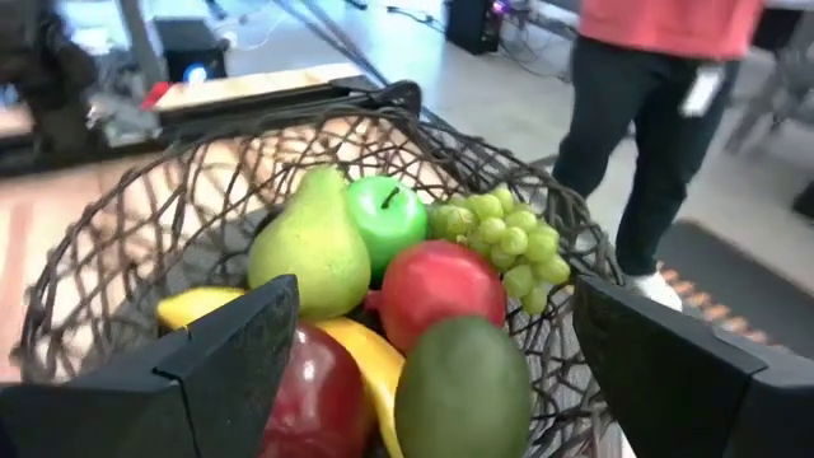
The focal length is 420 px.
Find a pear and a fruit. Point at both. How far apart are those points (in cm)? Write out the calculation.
Pear: at (309, 243), depth ≈ 23.8 cm
Fruit: at (464, 389), depth ≈ 17.8 cm
Difference across the image ≈ 10.0 cm
Depth difference = 23.8 − 17.8 = 6.0 cm
Total distance = √(difference across the image² + depth difference²) = √(10.0² + 6.0²) = 11.7 cm
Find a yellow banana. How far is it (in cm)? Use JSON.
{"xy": [379, 360], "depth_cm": 24.0}
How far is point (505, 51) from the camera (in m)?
3.376
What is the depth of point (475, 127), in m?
2.362
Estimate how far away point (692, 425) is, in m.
0.068
